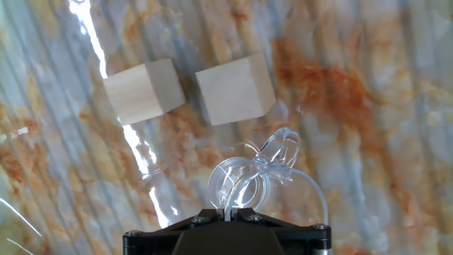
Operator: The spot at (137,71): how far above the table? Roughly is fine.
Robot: 0.06 m.
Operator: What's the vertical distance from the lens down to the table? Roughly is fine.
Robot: 0.36 m.
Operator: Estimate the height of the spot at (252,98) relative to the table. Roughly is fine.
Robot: 0.06 m.
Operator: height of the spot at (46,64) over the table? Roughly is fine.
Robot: 0.00 m.
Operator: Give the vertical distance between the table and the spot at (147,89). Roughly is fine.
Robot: 0.06 m.
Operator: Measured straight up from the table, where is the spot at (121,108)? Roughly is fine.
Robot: 0.06 m.
